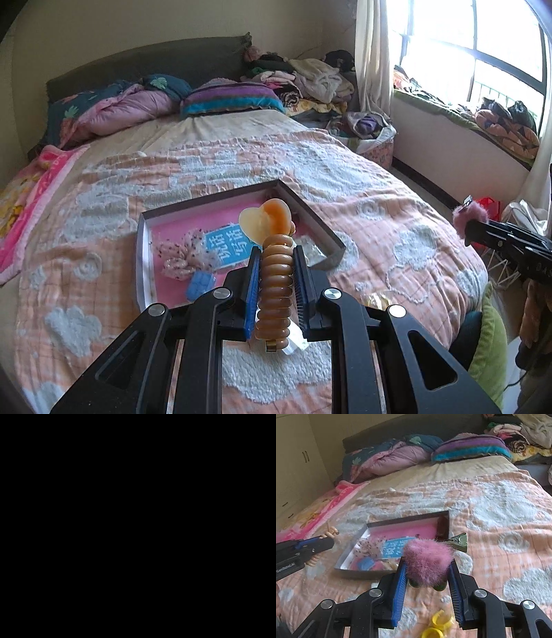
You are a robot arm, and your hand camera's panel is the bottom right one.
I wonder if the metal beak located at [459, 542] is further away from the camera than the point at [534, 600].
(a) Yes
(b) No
b
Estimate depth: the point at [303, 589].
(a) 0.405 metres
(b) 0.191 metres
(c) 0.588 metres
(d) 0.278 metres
a
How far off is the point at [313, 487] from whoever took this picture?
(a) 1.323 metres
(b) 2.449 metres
b
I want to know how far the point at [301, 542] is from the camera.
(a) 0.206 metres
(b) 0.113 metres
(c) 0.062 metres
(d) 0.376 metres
a
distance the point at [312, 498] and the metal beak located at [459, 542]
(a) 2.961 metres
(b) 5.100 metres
a
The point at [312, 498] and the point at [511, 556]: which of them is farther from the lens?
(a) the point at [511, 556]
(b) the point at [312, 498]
b
